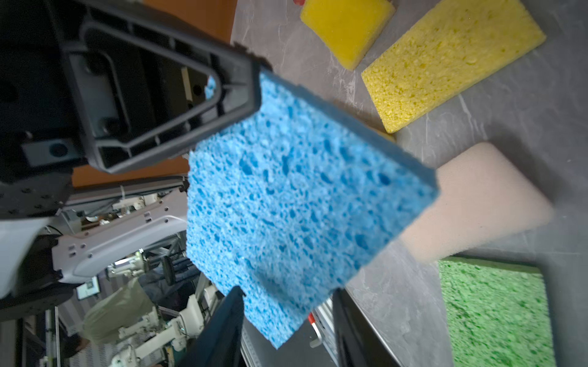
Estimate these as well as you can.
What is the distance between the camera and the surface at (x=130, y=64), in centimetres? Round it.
8

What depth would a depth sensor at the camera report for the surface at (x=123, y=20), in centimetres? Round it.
7

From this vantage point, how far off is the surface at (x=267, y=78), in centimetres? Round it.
6

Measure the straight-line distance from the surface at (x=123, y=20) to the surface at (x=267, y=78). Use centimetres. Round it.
5

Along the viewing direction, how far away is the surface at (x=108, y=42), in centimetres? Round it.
8

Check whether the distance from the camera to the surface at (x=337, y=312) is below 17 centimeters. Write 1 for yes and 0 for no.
1

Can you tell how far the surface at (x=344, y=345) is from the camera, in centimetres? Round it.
8

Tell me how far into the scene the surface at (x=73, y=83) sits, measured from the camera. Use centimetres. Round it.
8

